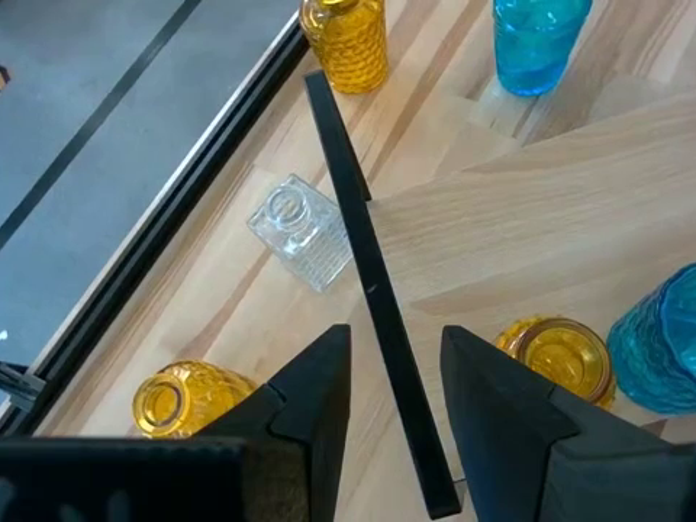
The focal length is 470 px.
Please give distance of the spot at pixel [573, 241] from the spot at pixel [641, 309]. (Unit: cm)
8

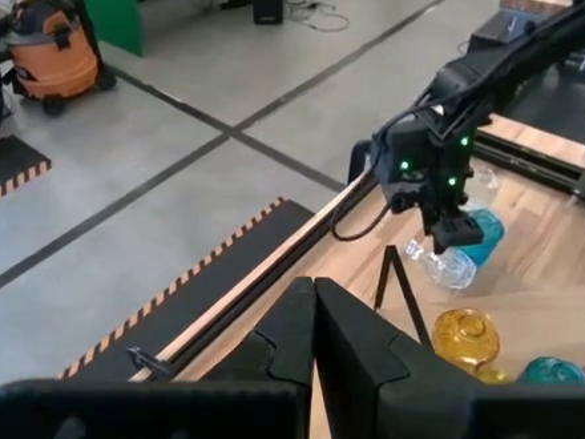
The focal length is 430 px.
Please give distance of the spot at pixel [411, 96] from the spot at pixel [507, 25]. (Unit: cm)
67

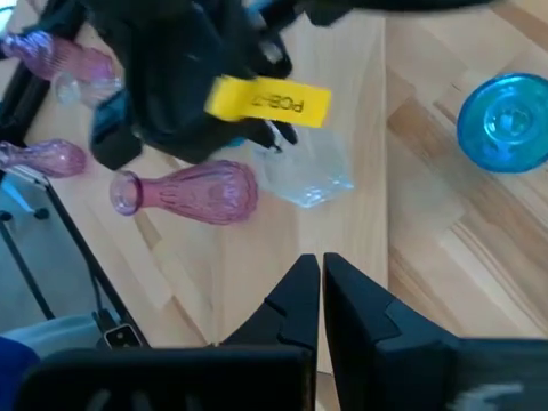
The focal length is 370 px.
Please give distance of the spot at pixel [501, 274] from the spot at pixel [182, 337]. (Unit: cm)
40

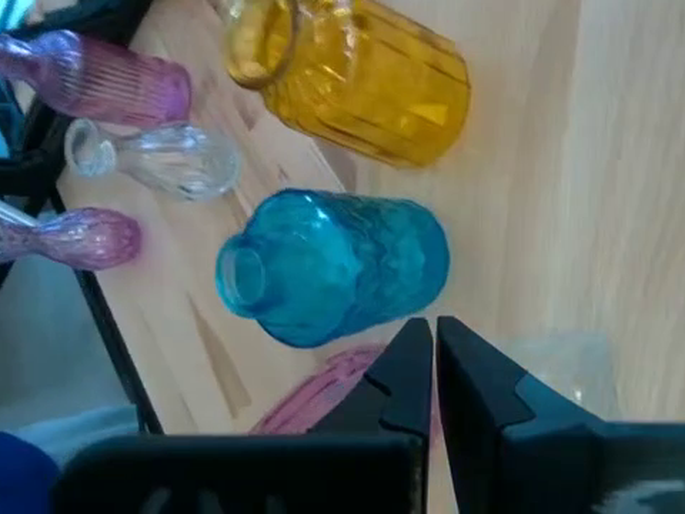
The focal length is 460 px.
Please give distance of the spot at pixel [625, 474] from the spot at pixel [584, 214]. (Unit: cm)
19

